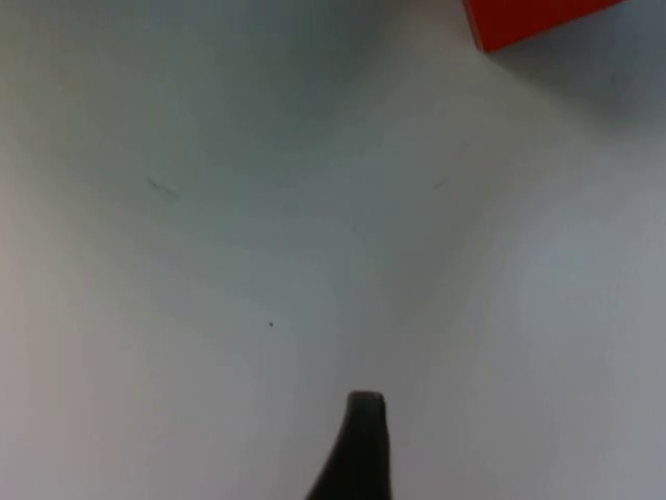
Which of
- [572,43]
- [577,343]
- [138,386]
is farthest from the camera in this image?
[138,386]

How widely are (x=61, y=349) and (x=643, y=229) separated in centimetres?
25.6

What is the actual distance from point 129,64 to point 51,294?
0.111 meters

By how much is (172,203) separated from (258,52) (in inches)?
2.83

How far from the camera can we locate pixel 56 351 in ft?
0.989

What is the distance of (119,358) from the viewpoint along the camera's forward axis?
297 millimetres

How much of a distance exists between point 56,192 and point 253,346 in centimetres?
10.8

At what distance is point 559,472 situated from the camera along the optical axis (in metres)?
0.275

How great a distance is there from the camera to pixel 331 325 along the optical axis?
10.72 inches

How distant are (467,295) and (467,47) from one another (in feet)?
0.311

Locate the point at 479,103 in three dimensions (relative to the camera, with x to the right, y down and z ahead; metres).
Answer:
(0.054, -0.060, 0.234)

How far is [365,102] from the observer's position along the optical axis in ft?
0.791

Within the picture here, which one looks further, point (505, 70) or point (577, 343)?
point (577, 343)

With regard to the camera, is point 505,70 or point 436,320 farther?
point 436,320

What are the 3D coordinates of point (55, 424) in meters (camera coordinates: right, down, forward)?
(-0.136, 0.077, 0.315)

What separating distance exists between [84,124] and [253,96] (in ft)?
0.240

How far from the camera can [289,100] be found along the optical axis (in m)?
0.246

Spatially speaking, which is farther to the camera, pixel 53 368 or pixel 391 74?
pixel 53 368

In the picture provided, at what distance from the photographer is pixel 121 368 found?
11.73 inches

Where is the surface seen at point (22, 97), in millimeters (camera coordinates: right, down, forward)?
(-128, -71, 265)

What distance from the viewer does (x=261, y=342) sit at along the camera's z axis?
0.921ft

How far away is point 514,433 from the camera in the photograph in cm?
27.3

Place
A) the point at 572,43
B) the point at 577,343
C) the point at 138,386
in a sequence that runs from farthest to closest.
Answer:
the point at 138,386, the point at 577,343, the point at 572,43
